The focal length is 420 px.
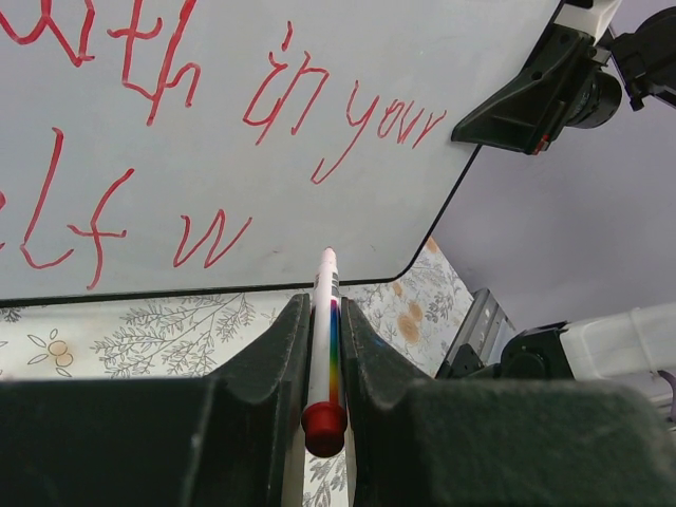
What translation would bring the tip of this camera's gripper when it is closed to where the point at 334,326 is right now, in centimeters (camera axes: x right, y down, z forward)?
(0.3, 0.3, -2.7)

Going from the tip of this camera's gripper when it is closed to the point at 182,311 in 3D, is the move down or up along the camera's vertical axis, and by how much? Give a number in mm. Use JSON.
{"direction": "down", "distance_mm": 22}

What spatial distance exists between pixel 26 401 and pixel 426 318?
21.78 inches

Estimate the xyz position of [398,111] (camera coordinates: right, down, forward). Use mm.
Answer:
(49, -103, 293)

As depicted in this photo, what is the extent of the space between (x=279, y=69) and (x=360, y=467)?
212 mm

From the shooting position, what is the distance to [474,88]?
0.321 m

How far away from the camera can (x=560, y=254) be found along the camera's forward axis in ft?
2.226

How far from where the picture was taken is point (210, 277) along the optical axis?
293 millimetres

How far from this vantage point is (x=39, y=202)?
19.9 cm

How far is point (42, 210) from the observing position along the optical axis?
0.662 ft

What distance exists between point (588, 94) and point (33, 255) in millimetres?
446

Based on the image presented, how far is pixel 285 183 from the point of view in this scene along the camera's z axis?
0.276 m

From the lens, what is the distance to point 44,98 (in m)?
0.177

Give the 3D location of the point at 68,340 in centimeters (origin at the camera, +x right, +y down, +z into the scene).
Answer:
(-15.6, 5.0, 24.5)

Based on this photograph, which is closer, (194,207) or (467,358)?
(194,207)

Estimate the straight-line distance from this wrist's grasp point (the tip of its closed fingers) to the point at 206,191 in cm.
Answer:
13.4

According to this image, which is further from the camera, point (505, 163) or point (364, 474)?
point (505, 163)

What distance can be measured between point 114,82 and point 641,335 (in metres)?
0.456

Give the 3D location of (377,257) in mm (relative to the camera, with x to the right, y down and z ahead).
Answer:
(45, 0, 395)

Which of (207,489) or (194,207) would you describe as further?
(194,207)

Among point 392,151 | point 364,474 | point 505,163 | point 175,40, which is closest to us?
point 364,474

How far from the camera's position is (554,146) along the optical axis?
0.624 metres

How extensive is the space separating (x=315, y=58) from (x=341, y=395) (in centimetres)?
19.9

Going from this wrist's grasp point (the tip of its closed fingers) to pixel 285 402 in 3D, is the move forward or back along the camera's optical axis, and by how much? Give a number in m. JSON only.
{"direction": "back", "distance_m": 0.084}

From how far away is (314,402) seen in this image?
92 mm

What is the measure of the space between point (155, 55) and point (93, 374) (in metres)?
0.183

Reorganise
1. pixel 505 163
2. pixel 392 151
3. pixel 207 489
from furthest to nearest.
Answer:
pixel 505 163 → pixel 392 151 → pixel 207 489
